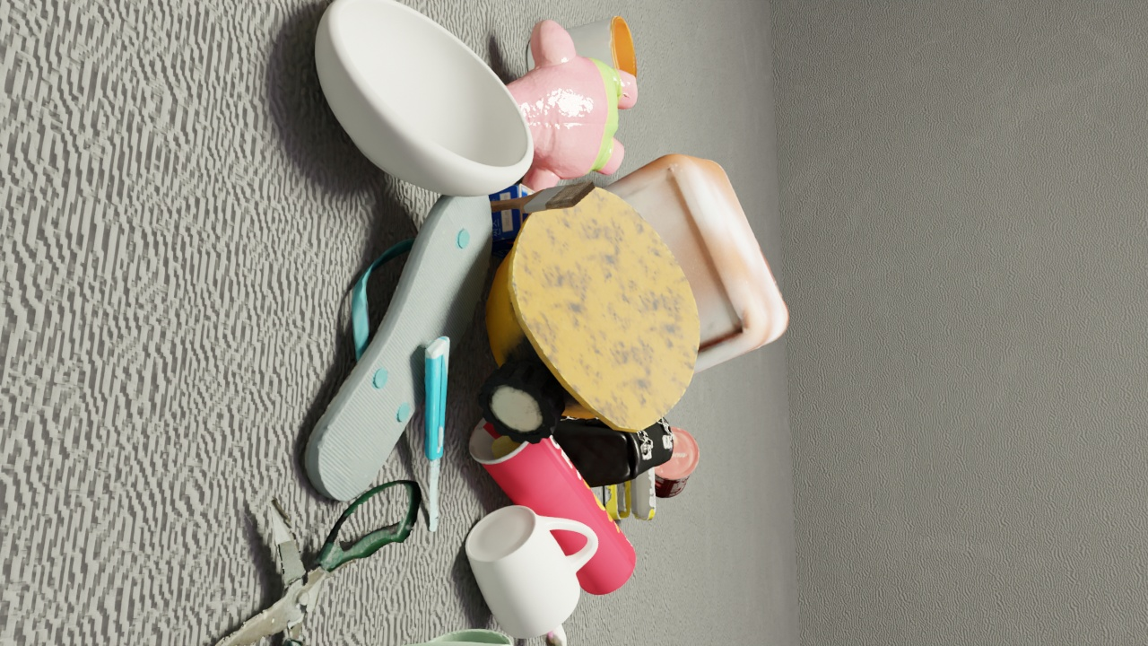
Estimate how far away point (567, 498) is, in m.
0.754
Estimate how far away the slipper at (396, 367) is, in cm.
62.1
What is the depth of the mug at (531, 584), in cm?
73.1
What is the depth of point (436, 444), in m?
0.632
